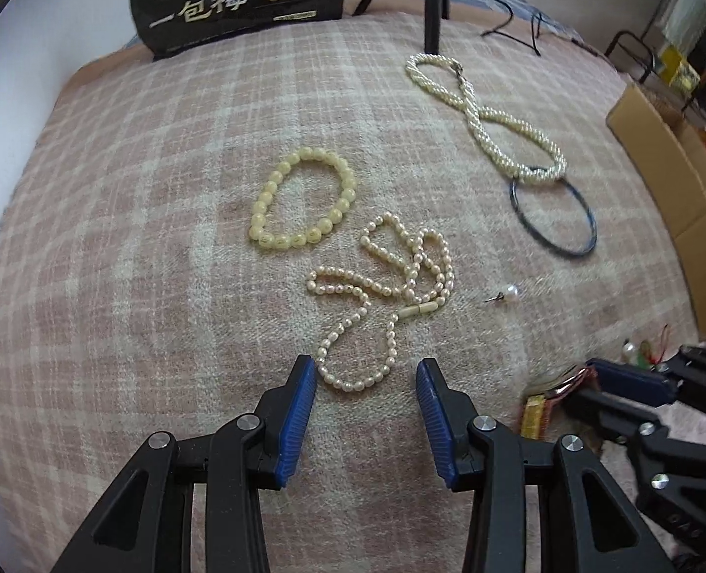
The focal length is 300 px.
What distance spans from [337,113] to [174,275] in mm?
140

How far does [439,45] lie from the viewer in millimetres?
230

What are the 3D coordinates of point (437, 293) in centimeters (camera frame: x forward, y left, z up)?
(13.7, -3.9, -0.3)

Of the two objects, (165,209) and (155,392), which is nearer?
(155,392)

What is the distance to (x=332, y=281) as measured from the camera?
0.452 feet

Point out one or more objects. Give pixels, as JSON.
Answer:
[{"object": "thin pearl necklace", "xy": [383, 292]}, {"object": "yellow bead bracelet", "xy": [304, 199]}]

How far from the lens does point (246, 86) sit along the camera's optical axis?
19.0 centimetres

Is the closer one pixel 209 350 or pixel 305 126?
pixel 209 350

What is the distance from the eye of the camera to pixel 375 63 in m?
0.206

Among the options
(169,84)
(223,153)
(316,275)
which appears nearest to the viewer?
(316,275)

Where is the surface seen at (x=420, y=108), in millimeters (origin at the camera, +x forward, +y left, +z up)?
(183, -46, 125)

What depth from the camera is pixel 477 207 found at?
0.154 metres

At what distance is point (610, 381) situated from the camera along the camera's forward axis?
0.330 ft

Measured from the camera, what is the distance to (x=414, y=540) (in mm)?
99

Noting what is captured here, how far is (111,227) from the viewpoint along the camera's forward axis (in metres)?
0.143

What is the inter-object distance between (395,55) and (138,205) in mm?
241

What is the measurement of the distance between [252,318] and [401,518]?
0.112m

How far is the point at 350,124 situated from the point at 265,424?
0.172 metres
